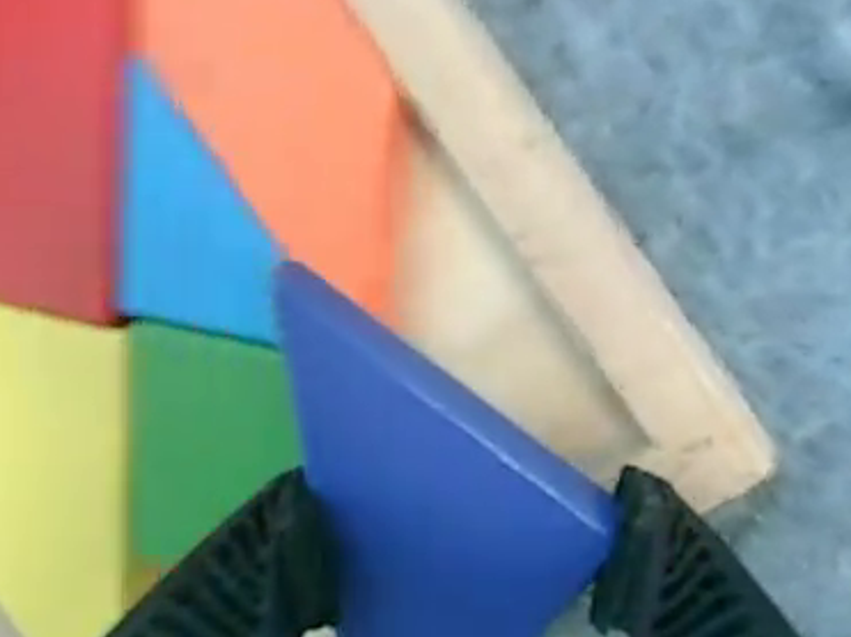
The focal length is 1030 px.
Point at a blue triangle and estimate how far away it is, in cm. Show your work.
Location: (469, 532)
Edge pixels: (336, 531), (595, 484)
Span in pixels = √((595 - 336)² + (531 - 484)²) = 263 px
Real span ≈ 3.1 cm
Depth = focal length · real span / span in pixels = 1030 · 3.1 / 263 = 12.1 cm
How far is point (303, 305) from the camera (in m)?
0.11
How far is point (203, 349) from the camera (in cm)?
13.8
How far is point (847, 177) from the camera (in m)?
0.12
